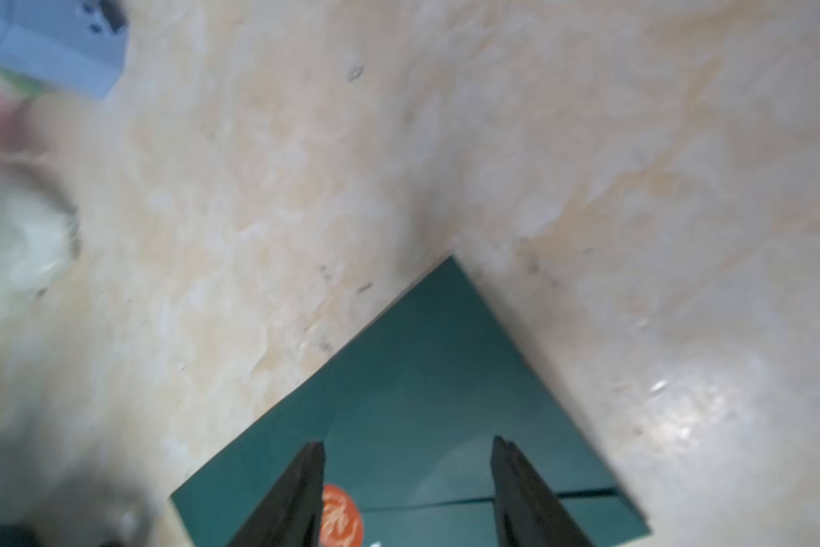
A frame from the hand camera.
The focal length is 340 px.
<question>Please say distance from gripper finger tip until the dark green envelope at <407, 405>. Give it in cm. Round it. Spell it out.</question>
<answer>five centimetres</answer>
